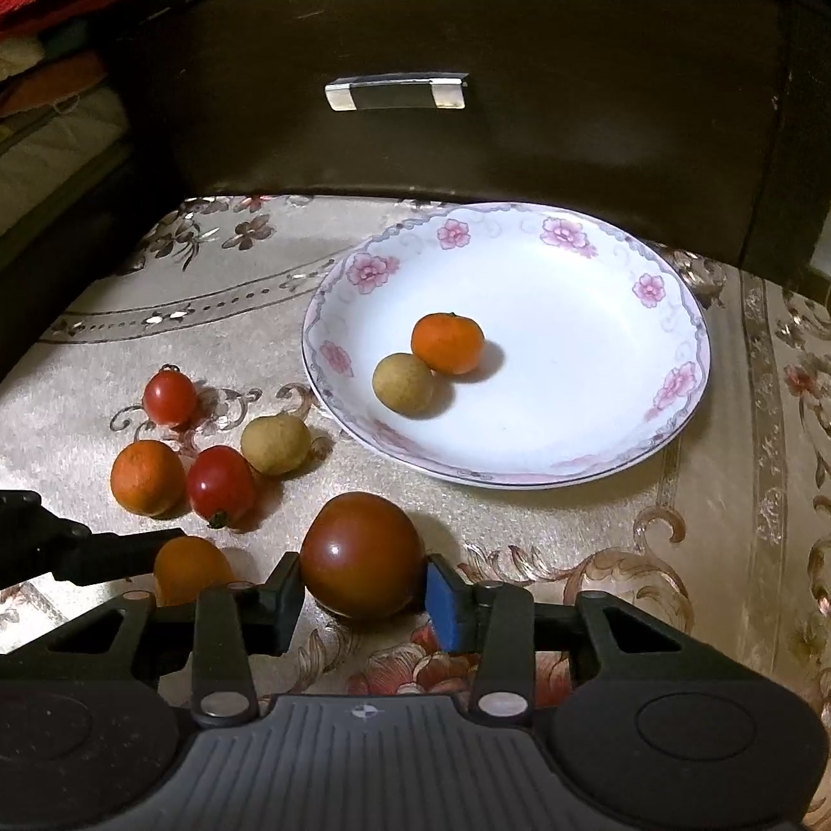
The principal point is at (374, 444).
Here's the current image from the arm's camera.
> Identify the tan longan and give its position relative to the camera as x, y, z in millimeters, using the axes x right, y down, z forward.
14, -26, 183
